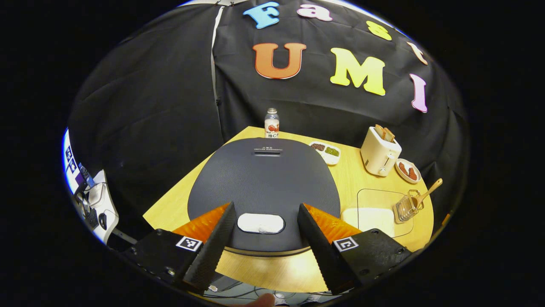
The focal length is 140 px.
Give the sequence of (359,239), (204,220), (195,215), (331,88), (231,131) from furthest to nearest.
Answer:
(231,131)
(331,88)
(195,215)
(204,220)
(359,239)

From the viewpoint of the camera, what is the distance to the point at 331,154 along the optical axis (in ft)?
1.68

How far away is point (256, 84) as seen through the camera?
66.6 centimetres

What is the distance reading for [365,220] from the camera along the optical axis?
10.01 inches

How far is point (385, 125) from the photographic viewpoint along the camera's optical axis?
1.778 feet

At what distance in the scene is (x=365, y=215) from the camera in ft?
0.89

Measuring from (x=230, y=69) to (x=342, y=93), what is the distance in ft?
2.19

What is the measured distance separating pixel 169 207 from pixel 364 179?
0.64 metres

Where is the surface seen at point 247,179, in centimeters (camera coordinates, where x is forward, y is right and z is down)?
(18.6, -3.2, 4.0)

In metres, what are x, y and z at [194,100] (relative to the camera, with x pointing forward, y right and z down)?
(0.707, -0.482, -0.389)

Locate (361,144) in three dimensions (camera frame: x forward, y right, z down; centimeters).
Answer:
(65.1, 51.8, -6.4)

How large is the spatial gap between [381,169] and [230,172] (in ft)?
1.70

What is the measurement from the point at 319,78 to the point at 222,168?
0.68 meters

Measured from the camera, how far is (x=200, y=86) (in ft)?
2.27

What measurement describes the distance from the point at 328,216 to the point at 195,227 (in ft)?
0.41

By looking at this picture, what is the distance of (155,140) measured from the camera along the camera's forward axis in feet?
1.89

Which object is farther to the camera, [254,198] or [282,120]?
[282,120]

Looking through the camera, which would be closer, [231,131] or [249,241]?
[249,241]

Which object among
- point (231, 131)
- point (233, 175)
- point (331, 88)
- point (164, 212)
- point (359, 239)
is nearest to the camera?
point (359, 239)

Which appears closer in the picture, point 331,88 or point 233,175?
point 233,175

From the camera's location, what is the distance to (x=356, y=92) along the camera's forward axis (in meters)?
0.54

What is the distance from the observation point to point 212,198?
6.15 inches

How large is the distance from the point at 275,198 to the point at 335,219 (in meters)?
0.08
